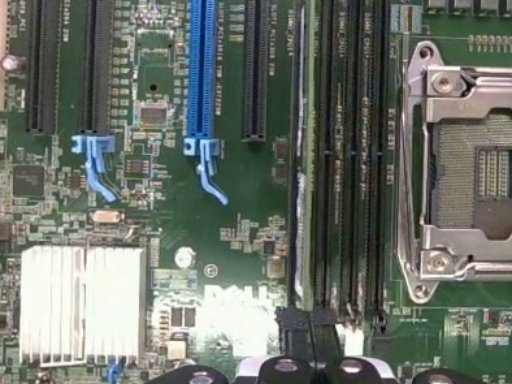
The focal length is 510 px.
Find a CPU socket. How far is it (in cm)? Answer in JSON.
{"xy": [498, 199], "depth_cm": 20.2}
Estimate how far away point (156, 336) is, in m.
0.199
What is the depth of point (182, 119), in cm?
20.2
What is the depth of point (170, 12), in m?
0.202
